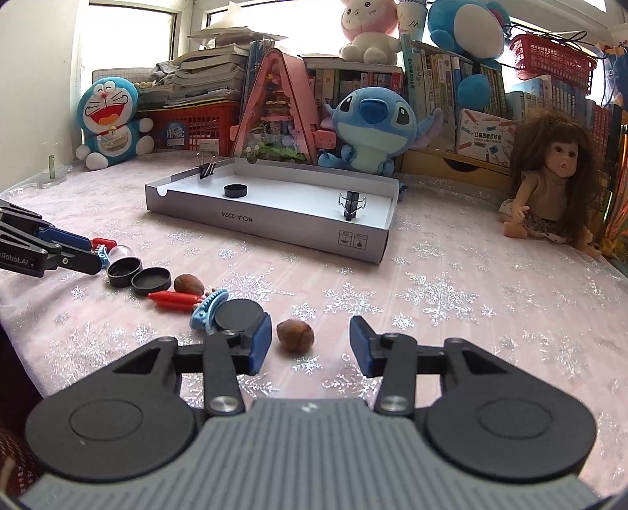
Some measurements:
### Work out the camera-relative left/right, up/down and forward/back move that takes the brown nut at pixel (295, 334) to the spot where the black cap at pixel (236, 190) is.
9.6 centimetres to the left; 13.4 centimetres up; 23.1 centimetres forward

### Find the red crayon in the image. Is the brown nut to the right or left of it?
Right

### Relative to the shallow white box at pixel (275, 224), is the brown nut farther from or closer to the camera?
Closer

